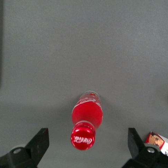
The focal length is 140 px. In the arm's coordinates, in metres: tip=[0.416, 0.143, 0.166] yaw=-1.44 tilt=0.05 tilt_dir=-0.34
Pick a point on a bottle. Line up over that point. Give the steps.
Bottle: pixel (87, 116)
Going straight down, the gripper lands at: (87, 128)
Offset right in the image ≈ -0.001 m
Offset up in the image ≈ 0.004 m
Image right, in the arm's axes = (cos(yaw), sin(yaw)) = (cos(-1.44), sin(-1.44)) = (0.130, -0.991)
Image up, in the arm's axes = (-sin(yaw), cos(yaw)) = (0.991, 0.130)
Move = offset right × image right + offset up × image up = -0.001 × (0.130, -0.991) + 0.004 × (0.991, 0.130) = (0.004, 0.002) m
New position = tip + move = (0.416, 0.143) + (0.004, 0.002) = (0.420, 0.145) m
Distance to move = √(0.004² + 0.002²) = 0.004 m
Lined up before moving (within 0.02 m)? 0.004 < 0.02, so yes
